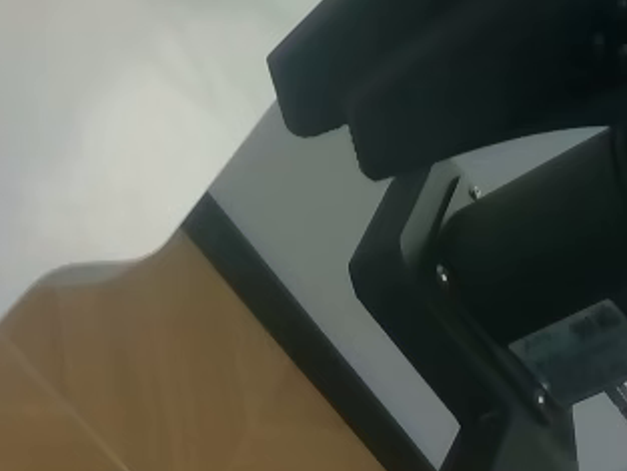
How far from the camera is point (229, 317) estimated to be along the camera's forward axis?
1.29 meters

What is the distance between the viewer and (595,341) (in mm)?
441

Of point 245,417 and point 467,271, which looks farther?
point 245,417

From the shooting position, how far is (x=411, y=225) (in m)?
0.44

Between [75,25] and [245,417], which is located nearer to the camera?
[75,25]

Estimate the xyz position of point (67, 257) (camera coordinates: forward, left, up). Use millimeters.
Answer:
(355, 70, -6)

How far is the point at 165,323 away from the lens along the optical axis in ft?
4.00

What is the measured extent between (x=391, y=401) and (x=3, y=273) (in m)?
1.04

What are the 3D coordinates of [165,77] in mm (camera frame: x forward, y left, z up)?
(420, 51, 54)

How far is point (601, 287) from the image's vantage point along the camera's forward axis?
0.42 metres

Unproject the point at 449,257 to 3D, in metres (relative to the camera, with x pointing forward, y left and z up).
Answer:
(0.448, -0.050, -0.008)

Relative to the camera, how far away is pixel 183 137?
1.362 feet

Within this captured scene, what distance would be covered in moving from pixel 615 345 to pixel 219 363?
0.85 m

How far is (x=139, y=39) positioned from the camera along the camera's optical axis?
1.366ft

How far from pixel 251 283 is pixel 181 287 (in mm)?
78

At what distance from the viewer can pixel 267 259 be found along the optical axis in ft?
4.22

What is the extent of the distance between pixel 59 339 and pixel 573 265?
76.2 centimetres

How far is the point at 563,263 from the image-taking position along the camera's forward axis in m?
0.43

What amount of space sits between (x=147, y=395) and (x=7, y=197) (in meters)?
0.84

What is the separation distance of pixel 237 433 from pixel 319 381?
5.33 inches

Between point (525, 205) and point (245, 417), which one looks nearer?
point (525, 205)
